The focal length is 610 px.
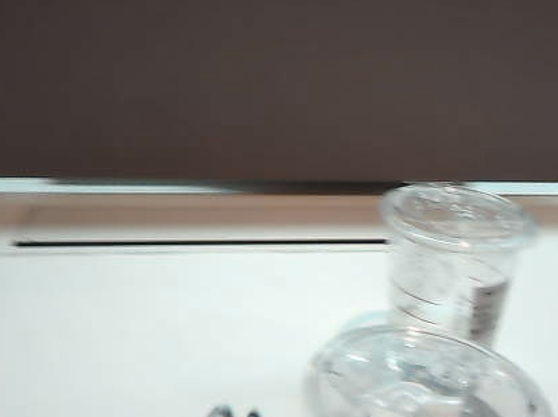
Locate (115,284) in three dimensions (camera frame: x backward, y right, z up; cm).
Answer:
(-54.8, -14.4, -6.7)

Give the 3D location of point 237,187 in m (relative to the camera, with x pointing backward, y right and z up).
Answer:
(-0.789, -0.053, 0.027)

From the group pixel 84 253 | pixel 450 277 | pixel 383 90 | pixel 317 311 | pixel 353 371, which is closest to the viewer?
pixel 353 371

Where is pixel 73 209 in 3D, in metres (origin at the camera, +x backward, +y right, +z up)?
(-0.707, -0.234, -0.001)

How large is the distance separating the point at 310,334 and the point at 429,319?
0.123m

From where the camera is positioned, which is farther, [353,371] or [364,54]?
[364,54]

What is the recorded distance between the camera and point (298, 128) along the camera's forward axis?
2.353 ft

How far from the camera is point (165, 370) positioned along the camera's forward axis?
17.14 inches

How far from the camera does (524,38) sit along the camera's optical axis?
696mm

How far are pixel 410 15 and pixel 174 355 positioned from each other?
449 millimetres

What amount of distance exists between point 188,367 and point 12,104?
399 millimetres

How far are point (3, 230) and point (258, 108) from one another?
30.1 centimetres

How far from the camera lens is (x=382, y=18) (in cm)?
66.9

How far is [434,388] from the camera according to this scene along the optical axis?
0.248 metres

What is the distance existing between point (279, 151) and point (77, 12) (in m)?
0.265

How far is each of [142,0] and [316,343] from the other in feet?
1.311

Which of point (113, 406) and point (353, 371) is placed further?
point (113, 406)

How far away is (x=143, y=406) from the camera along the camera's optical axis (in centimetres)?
40.1

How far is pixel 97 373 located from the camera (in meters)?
0.432

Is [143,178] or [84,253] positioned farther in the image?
[143,178]

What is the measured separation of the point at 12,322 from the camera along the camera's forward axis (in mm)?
490

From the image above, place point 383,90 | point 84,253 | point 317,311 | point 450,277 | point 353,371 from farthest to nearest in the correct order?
1. point 383,90
2. point 84,253
3. point 317,311
4. point 450,277
5. point 353,371

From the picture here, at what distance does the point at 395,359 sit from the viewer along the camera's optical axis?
26.0cm
